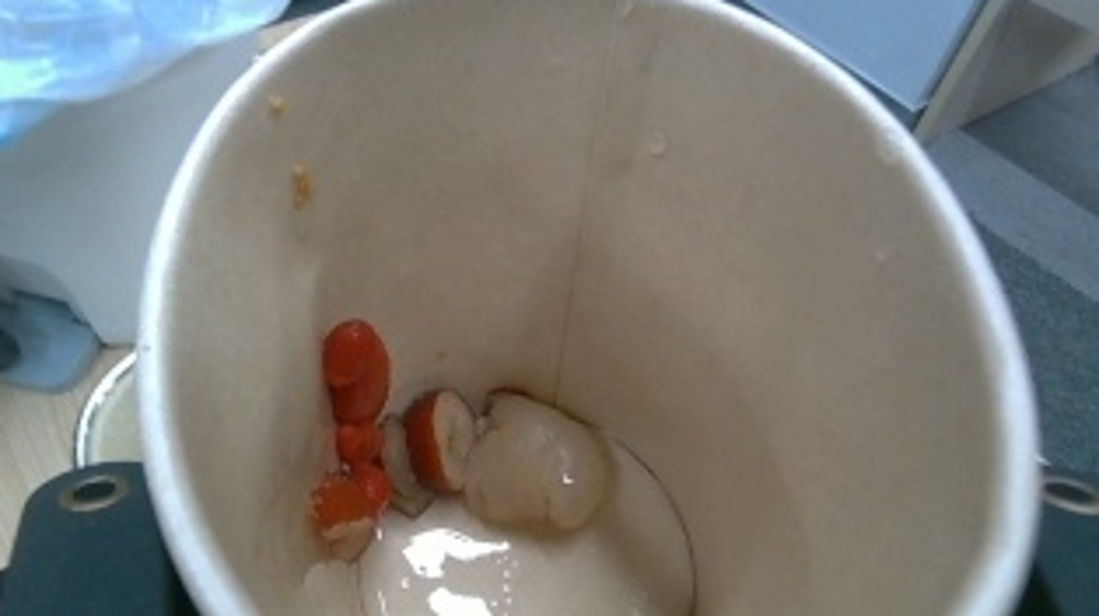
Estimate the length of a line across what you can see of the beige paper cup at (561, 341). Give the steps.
Real size ~ 7.6 cm
Edges: (141, 344), (1016, 339)
Size in pixels = sqrt((1016 - 141)**2 + (344 - 339)**2) = 875 px
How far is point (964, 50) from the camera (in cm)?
132.5
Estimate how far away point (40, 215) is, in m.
0.335
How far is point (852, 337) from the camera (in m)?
0.085
